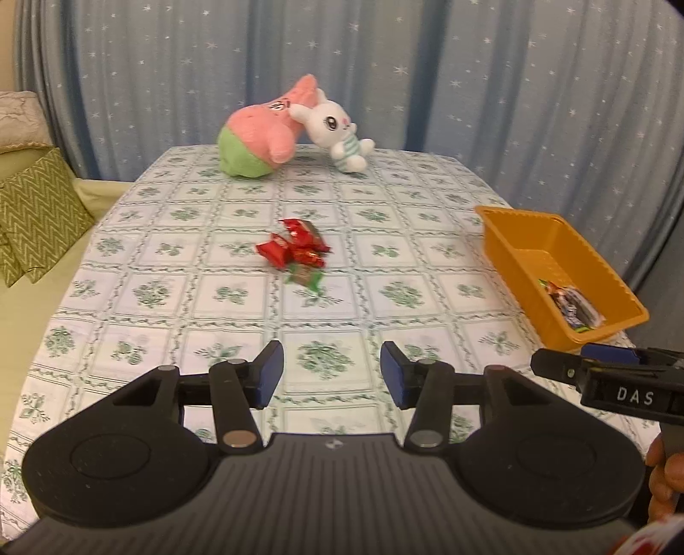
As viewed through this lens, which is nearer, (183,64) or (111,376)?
(111,376)

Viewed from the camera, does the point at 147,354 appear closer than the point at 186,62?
Yes

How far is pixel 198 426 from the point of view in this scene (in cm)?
23.3

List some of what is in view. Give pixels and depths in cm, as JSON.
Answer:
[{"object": "pink star plush", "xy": [265, 128], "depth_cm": 53.4}, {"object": "white bunny plush", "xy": [338, 128], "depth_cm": 59.0}, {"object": "table", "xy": [385, 205], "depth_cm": 55.6}]

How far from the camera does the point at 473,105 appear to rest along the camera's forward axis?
0.781 meters

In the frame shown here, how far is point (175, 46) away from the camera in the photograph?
730mm

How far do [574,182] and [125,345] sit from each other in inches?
46.86

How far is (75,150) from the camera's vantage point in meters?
0.951

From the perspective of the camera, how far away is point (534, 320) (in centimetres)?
35.3

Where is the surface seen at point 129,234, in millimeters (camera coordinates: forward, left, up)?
(425, 318, 56)

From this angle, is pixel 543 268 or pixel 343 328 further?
pixel 543 268

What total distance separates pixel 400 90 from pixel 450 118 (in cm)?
20.0

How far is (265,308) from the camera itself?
0.353m

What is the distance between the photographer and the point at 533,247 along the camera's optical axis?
0.504 metres

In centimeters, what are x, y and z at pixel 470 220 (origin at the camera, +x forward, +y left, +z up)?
(55.5, -25.6, 9.3)

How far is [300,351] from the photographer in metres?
0.314

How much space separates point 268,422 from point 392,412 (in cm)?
11.1

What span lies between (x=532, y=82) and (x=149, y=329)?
1.092 meters
